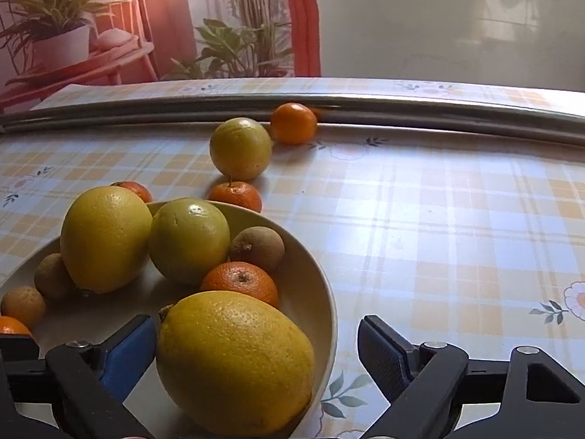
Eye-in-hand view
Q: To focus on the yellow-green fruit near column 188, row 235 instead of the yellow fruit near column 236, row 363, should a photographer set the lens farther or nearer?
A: farther
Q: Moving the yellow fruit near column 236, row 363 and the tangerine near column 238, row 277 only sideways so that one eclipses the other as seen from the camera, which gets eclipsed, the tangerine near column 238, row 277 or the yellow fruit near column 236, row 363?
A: the tangerine
